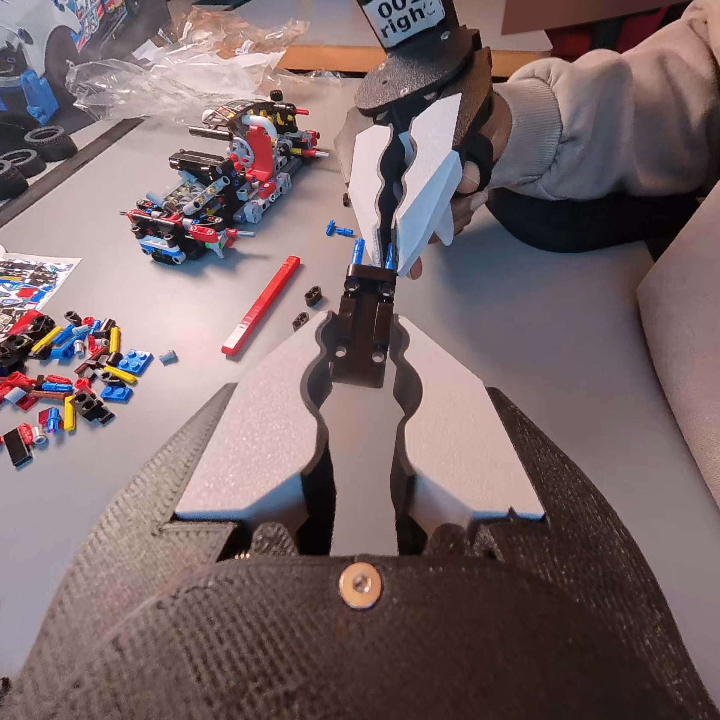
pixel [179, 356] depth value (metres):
0.236
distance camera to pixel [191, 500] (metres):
0.067
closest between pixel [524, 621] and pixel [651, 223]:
pixel [524, 621]
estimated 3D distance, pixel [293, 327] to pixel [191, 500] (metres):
0.181
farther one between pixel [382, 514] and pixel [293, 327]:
pixel [293, 327]
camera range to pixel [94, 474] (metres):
0.191
